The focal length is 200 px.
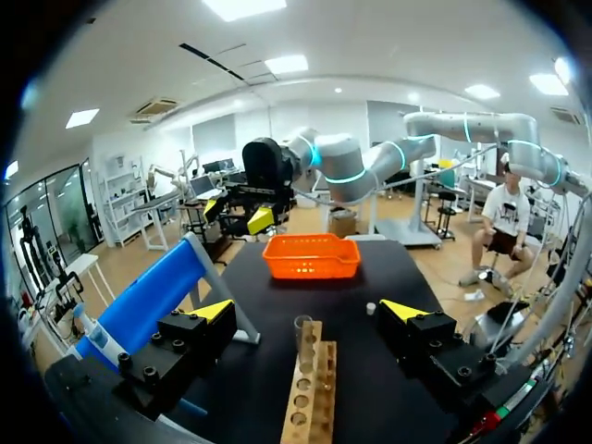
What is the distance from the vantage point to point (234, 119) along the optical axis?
4834 mm

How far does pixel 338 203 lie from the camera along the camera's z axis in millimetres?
490

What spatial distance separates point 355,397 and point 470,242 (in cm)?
295.0

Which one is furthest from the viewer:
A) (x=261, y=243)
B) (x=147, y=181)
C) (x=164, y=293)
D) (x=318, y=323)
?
(x=147, y=181)

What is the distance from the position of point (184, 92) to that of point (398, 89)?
4.23m

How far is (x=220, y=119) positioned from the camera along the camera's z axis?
4837 millimetres

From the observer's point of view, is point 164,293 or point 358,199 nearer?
point 164,293

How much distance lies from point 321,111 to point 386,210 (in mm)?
3167

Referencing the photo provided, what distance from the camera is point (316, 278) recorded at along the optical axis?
60.6cm

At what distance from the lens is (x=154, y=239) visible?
2958 millimetres

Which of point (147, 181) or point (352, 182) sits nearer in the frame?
point (352, 182)

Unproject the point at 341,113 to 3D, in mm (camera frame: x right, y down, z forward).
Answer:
(959, -3136, 4474)

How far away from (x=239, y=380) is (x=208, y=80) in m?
3.70

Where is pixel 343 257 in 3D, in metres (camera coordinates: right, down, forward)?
(0.137, 0.094, 0.697)

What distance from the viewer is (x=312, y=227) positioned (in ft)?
9.87

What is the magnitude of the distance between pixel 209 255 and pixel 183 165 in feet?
5.04

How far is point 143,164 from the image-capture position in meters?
3.47

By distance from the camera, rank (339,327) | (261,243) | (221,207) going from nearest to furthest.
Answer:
(221,207) → (339,327) → (261,243)

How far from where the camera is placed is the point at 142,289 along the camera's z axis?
180 millimetres

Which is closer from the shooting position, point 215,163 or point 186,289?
point 186,289

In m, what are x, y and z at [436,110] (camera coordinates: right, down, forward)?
(3.932, -3.649, 4.094)

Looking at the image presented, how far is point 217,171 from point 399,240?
528.5cm

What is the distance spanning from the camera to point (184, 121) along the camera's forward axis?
162.09 inches
